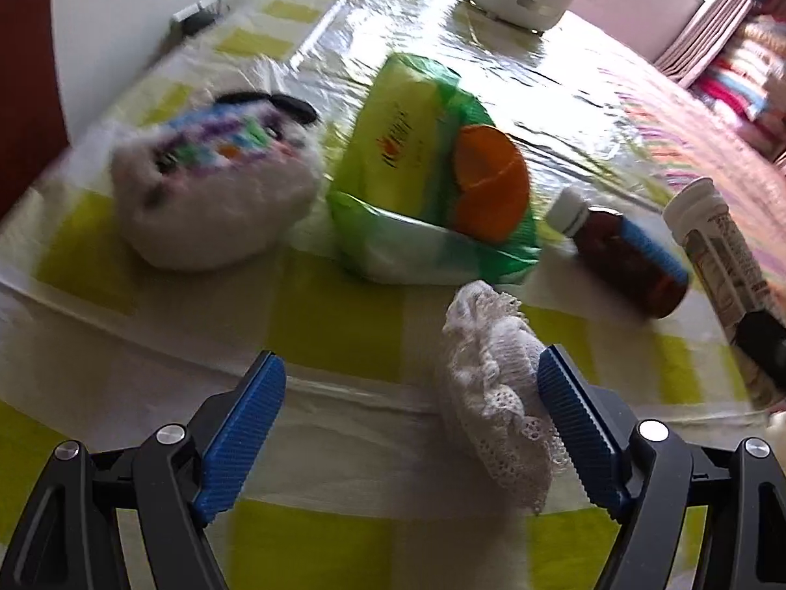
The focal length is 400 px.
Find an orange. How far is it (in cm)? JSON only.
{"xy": [490, 183], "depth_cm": 17.4}
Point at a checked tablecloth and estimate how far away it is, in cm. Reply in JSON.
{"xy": [87, 261], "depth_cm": 13.0}
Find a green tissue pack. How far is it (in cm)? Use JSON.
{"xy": [406, 176], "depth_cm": 18.3}
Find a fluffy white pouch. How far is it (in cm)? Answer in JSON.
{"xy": [217, 189], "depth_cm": 13.0}
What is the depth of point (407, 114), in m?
0.188
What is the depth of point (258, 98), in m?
0.161
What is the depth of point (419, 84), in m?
0.194
